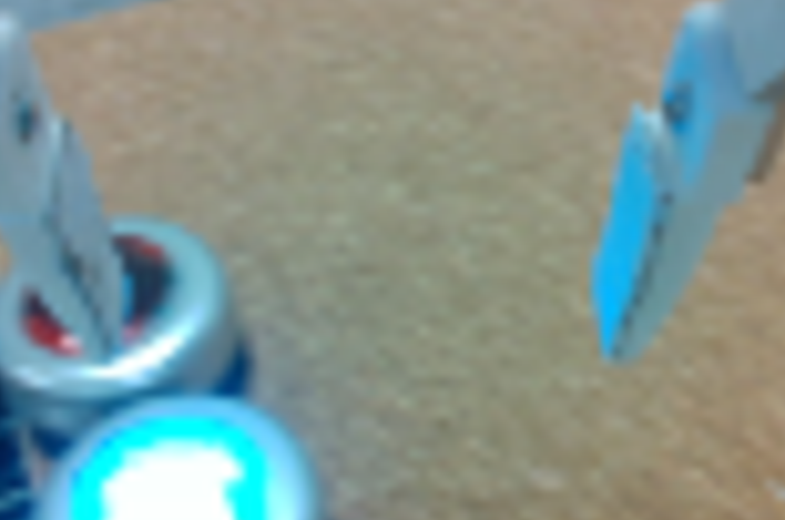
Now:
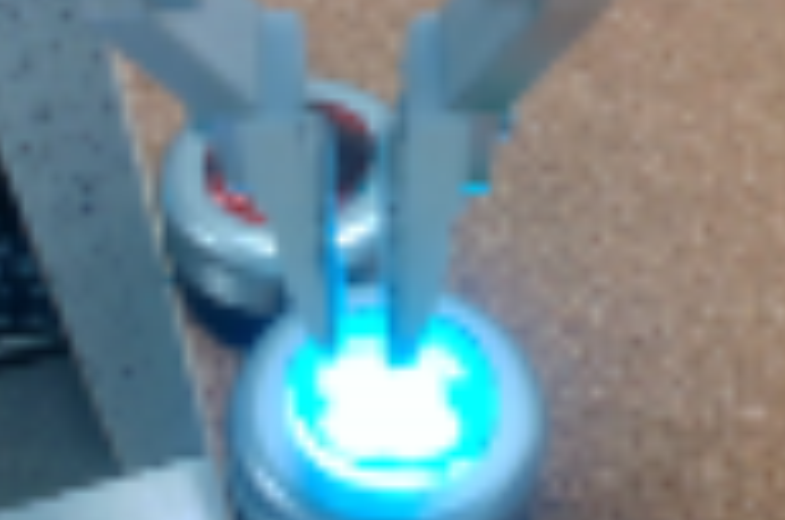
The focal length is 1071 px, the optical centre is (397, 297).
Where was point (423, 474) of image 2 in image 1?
out of view
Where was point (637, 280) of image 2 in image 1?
[446, 370]
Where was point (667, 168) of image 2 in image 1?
[478, 266]
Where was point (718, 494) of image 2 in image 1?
out of view
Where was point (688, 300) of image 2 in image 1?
[492, 384]
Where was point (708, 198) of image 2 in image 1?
[514, 289]
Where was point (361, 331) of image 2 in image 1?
[146, 442]
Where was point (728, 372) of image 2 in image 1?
[527, 446]
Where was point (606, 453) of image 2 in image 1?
out of view
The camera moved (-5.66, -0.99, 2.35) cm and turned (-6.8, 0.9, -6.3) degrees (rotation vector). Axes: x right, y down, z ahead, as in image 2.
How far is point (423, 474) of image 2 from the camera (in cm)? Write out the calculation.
In image 1: out of view, so can't triangulate
Depth by eye: about 21.2 cm
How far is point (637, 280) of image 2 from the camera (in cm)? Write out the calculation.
In image 1: (446, 370)
Lens distortion: small
Corrected for the turn = (446, 370) rotated by (6.8, -0.9, 6.3) degrees = (428, 247)
Disparity in x = 428 - 637 = -209 px
Pixels from centre = 428 - 397 = 31 px
Depth = (focal length * move right - pixels from centre * move ahead) / disparity = (1071 * (-5.66) - 31 * 2.35) / (-209) = (-6061.86 - 72.85) / (-209) = -6134.71 / (-209) = 29.4 cm
